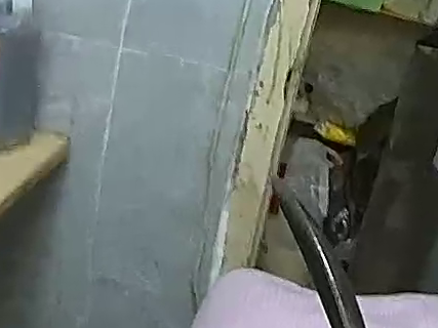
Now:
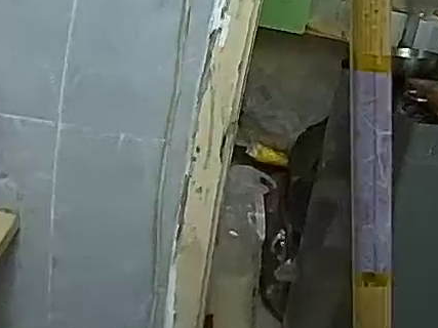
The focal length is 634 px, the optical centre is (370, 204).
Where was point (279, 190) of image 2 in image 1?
[345, 167]
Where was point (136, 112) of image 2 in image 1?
[200, 39]
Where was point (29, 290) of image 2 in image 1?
[73, 219]
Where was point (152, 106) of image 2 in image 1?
[216, 33]
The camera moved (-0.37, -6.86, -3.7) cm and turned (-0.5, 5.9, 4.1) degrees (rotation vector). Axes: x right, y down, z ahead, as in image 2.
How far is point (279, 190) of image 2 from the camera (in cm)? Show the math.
In image 1: (345, 167)
Lens distortion: small
Corrected for the turn = (345, 167) rotated by (0.5, -5.9, -4.1) degrees = (276, 165)
Parallax in y = 165 - 190 = -25 px
Pixels from centre = 165 - 204 = -39 px
Depth = (focal length · move down - pixels from centre · move ahead) / parallax = (634 · (-6.86) - (-39) · (-3.7)) / (-25) = (-4349.24 - 144.3) / (-25) = -4493.54 / (-25) = 179.7 cm
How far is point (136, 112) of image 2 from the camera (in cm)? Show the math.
In image 1: (200, 39)
Lens distortion: too large to triangulate
Depth ≈ 68.2 cm
